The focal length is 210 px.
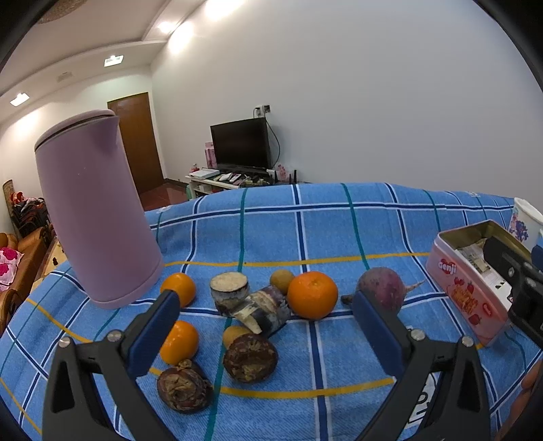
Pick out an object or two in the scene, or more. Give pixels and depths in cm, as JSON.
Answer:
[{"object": "tall lilac kettle", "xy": [95, 217], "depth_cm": 16.7}, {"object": "blue checked cloth", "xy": [339, 231], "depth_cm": 26.9}, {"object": "purple beet", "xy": [384, 288], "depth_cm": 14.8}]

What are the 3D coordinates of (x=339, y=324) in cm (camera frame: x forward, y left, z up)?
(17.1, -6.8, -8.5)

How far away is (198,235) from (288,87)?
1.553 metres

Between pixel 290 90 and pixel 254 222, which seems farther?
pixel 290 90

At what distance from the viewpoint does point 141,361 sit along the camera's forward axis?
2.39 inches

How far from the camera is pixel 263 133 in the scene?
1.547 metres

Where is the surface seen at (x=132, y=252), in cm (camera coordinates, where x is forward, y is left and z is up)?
(21.4, 16.1, -2.5)

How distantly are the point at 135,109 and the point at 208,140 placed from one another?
2.407 metres

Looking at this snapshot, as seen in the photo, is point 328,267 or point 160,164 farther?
point 160,164

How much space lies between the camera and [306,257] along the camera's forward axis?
0.841 feet

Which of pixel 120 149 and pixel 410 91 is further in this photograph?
pixel 410 91

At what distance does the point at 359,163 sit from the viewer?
1.247 meters

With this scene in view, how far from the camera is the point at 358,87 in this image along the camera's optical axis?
3.225 ft

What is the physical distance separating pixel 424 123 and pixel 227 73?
6.055 ft

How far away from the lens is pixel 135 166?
3.479 meters

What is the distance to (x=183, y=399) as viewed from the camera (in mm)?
100

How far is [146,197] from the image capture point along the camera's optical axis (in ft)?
11.357

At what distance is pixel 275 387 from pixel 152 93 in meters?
4.845
